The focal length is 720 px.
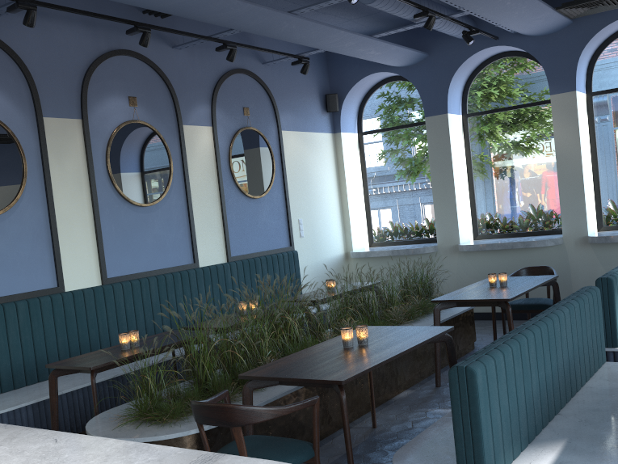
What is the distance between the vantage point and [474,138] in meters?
9.56

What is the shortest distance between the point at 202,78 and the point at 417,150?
344 cm

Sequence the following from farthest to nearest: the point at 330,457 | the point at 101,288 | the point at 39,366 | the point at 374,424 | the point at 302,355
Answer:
the point at 101,288 → the point at 39,366 → the point at 374,424 → the point at 330,457 → the point at 302,355

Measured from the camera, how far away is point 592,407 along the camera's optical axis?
372 centimetres

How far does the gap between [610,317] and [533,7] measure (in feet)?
12.0

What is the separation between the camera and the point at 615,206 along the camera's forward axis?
28.4 ft

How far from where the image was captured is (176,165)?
7.54 metres

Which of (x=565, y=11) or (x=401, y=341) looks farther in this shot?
(x=565, y=11)

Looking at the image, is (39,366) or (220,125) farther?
(220,125)

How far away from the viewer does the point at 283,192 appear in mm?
9067

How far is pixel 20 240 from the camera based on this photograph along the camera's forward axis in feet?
19.6

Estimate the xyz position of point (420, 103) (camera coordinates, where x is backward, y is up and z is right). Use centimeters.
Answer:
(-996, 178, 154)

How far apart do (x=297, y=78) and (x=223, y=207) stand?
7.94ft

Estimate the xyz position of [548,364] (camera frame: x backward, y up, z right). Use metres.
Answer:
(-3.57, -0.67, 1.20)

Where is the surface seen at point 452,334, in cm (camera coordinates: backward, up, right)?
(-702, -100, 141)

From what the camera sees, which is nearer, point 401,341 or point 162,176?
point 401,341

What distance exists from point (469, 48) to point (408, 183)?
2.07m

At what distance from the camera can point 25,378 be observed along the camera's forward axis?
5826 mm

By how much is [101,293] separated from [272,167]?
3109 mm

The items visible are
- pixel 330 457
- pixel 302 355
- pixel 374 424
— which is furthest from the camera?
pixel 374 424

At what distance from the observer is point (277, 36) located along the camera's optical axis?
7185 mm

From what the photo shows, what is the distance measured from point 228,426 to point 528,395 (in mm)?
1396

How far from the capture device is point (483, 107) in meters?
9.47
